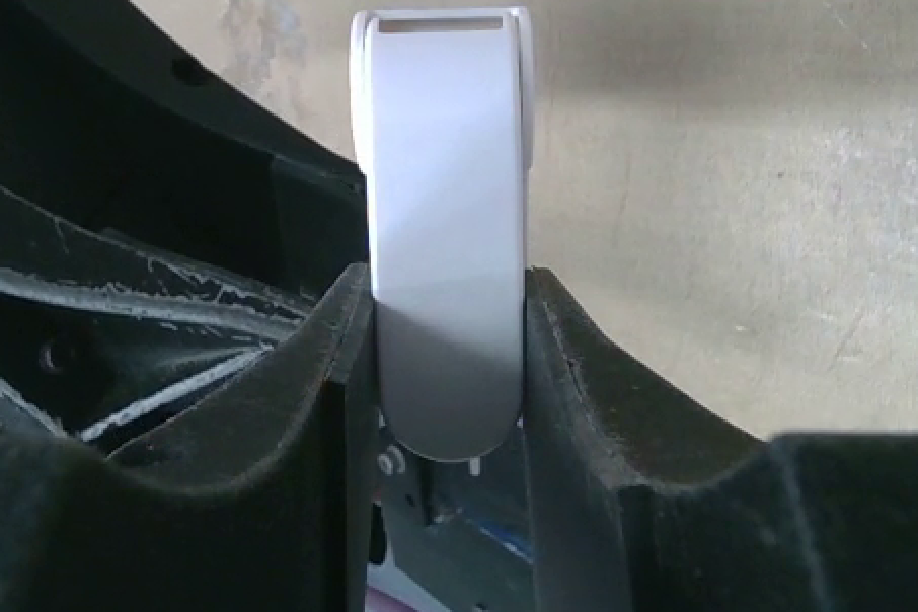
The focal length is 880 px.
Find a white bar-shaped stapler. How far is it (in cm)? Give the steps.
Pixel: (446, 201)
Edge pixels: (440, 9), (440, 461)
Span in pixels = 461 - 9 = 452 px
Actual span ~ 6.7 cm
Depth = focal length * actual span / span in pixels = 880 * 6.7 / 452 = 13.0 cm
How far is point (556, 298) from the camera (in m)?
0.13
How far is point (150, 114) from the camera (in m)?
0.18
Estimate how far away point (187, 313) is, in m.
0.16
